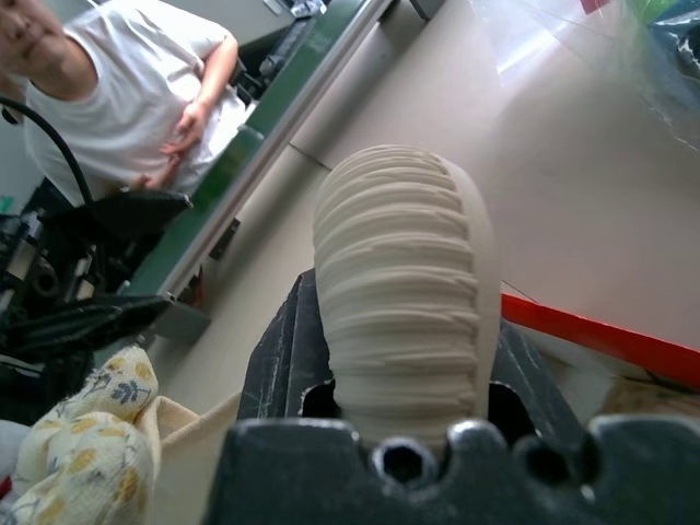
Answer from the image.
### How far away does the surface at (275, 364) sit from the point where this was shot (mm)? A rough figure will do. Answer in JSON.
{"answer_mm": 70}

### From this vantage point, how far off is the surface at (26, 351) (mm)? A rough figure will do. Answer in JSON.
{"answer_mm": 200}

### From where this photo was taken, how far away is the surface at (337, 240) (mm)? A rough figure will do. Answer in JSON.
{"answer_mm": 69}

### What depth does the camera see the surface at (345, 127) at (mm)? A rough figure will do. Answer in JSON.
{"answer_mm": 465}

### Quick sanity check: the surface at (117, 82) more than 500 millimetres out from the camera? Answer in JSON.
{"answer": true}

